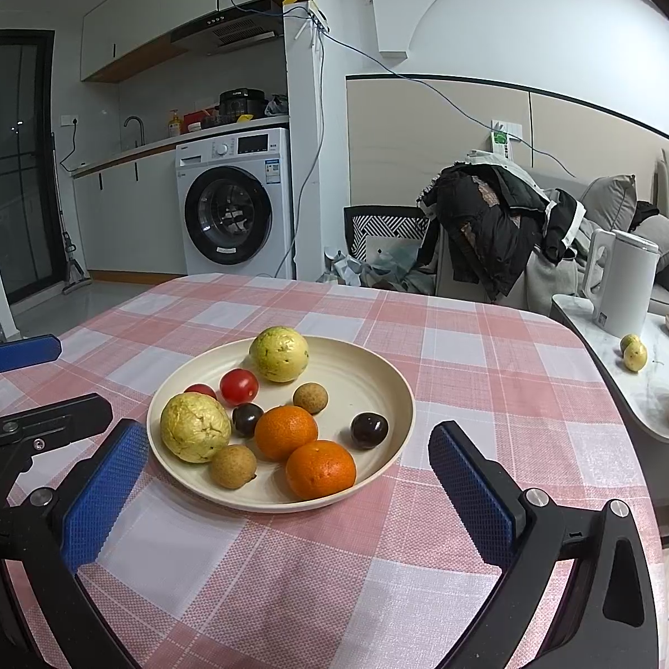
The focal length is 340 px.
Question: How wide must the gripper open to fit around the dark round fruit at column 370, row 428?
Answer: 2.5 cm

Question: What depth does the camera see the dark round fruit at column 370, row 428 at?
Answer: 20.9 cm

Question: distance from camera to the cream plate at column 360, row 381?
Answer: 28.2 cm

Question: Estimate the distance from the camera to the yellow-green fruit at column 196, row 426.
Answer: 19.5 cm

